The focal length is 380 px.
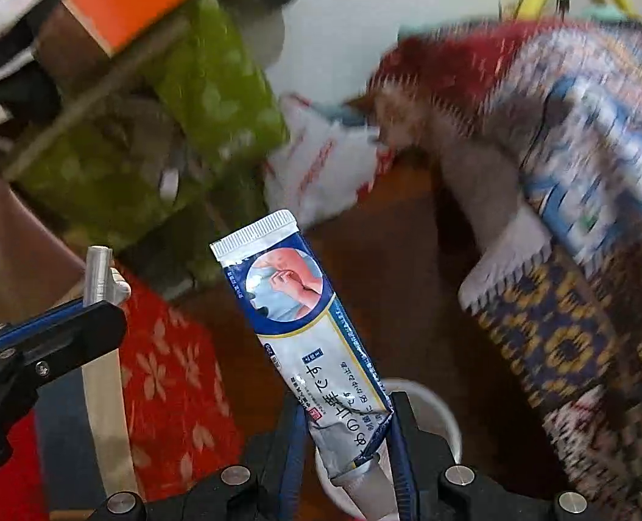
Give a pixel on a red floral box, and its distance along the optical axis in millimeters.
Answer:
(169, 384), 541 millimeters

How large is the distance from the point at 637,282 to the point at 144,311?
65.9 centimetres

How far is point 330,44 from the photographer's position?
907mm

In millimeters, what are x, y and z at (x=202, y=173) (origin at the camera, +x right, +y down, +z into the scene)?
(-193, -146, 586)

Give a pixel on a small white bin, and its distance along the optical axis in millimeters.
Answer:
[434,406], 428 millimeters

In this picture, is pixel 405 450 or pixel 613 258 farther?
pixel 613 258

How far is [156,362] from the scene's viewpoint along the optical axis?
1.766 feet

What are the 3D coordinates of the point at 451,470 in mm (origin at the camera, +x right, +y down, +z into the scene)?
(29, 46, 70)

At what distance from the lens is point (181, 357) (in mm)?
621

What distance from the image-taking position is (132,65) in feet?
1.306

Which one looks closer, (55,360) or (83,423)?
(55,360)

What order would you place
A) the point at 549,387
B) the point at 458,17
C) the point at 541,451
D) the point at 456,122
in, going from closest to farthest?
1. the point at 549,387
2. the point at 456,122
3. the point at 541,451
4. the point at 458,17

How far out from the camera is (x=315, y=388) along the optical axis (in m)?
0.107

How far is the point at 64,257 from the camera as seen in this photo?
0.554m

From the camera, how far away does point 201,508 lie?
0.200 feet

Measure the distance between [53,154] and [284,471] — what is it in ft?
1.853

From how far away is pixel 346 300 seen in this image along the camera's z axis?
0.776 metres

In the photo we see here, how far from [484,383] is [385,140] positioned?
17.49 inches
